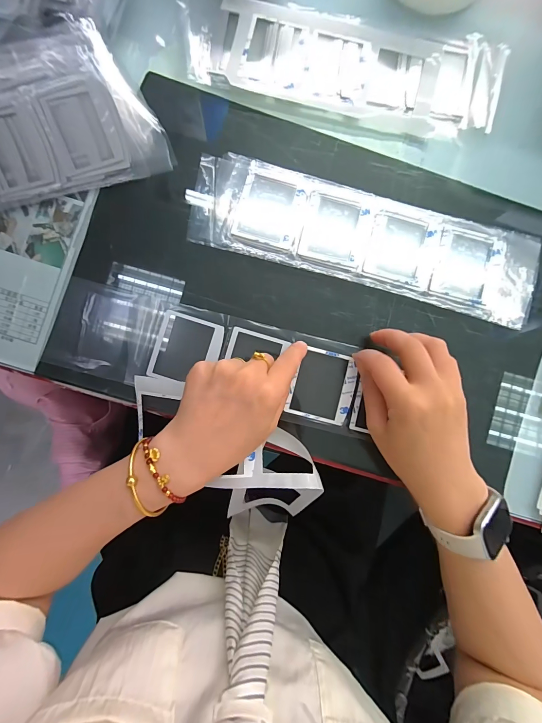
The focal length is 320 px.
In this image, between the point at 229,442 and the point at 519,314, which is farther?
the point at 519,314

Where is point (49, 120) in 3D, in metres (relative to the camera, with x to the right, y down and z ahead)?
(-0.203, -0.220, 0.276)

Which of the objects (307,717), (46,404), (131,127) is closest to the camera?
(307,717)

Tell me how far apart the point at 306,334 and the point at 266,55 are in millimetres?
280

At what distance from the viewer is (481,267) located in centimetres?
31.3

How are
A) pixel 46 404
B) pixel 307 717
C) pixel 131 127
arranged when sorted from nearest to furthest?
1. pixel 307 717
2. pixel 131 127
3. pixel 46 404

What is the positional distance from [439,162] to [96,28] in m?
0.35

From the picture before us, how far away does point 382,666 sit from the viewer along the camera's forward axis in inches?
22.30

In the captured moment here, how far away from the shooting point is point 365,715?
227 mm

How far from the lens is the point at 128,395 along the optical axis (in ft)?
0.98

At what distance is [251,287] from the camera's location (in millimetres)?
307

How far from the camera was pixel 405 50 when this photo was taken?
316mm

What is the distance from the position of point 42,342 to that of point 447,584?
1.488ft

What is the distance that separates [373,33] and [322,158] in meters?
0.14

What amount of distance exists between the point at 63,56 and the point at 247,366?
0.32 m

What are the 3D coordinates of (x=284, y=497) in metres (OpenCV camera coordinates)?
(0.014, 0.158, 0.376)

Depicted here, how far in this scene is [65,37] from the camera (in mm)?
267

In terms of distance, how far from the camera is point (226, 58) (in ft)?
1.00

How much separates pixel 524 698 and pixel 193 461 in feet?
1.05

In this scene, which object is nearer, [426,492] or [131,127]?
[426,492]

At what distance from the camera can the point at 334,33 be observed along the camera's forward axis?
0.31 meters

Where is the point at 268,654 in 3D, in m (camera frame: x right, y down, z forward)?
(-0.003, 0.222, 0.248)

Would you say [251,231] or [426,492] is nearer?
[426,492]
